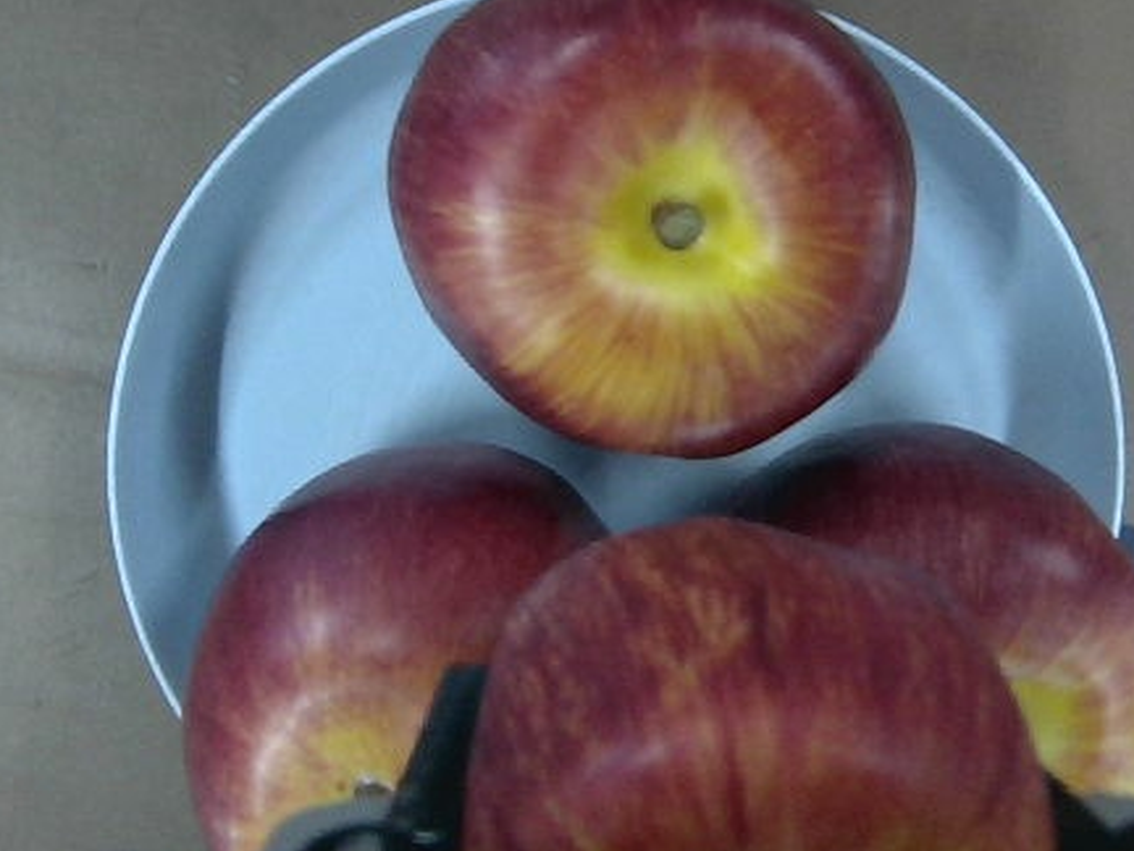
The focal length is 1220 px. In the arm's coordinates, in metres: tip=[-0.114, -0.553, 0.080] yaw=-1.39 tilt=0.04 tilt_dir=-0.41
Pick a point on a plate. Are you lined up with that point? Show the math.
Plate: at (287, 342)
Spot straight below the gripper: (662, 553)
Error right in the picture ≈ -0.069 m
Error up in the picture ≈ 0.044 m
Picture right, in the arm's axes = (cos(yaw), sin(yaw)) = (cos(-1.39), sin(-1.39)) = (0.180, -0.984)
Picture up, in the arm's axes = (-sin(yaw), cos(yaw)) = (0.984, 0.180)
Move = error right × picture right + error up × picture up = -0.069 × (0.180, -0.984) + 0.044 × (0.984, 0.180) = (0.031, 0.076) m
New position = tip + move = (-0.114, -0.553) + (0.031, 0.076) = (-0.083, -0.477) m
Length of the move = √(0.031² + 0.076²) = 0.082 m
Lined up (within 0.02 m)? 0.082 ≥ 0.02, so no
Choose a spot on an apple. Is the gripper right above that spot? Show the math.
Apple: at (759, 731)
Spot straight below the gripper: (662, 553)
Error right in the picture ≈ 0.002 m
Error up in the picture ≈ 0.022 m (as if seen from straight overhead; perspective puts the point's pixel below the landing spot)
Picture right, in the arm's axes = (cos(yaw), sin(yaw)) = (cos(-1.39), sin(-1.39)) = (0.180, -0.984)
Picture up, in the arm's axes = (-sin(yaw), cos(yaw)) = (0.984, 0.180)
Move = error right × picture right + error up × picture up = 0.002 × (0.180, -0.984) + 0.022 × (0.984, 0.180) = (0.022, 0.002) m
New position = tip + move = (-0.114, -0.553) + (0.022, 0.002) = (-0.092, -0.551) m
Length of the move = √(0.022² + 0.002²) = 0.022 m
Lined up (within 0.02 m)? 0.022 ≥ 0.02, so no
